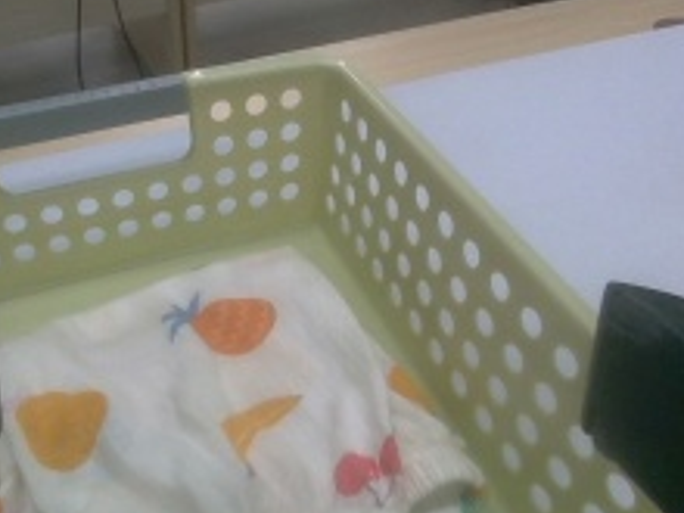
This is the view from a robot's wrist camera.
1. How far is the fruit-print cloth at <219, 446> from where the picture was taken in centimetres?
20.0 centimetres
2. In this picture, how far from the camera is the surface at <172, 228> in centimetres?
29.0 centimetres
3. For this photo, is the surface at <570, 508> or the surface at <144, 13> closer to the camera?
the surface at <570, 508>
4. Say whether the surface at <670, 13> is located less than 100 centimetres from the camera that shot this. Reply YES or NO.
YES
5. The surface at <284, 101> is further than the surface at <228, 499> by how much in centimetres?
9.4 centimetres
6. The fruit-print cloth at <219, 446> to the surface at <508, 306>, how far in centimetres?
9.5 centimetres
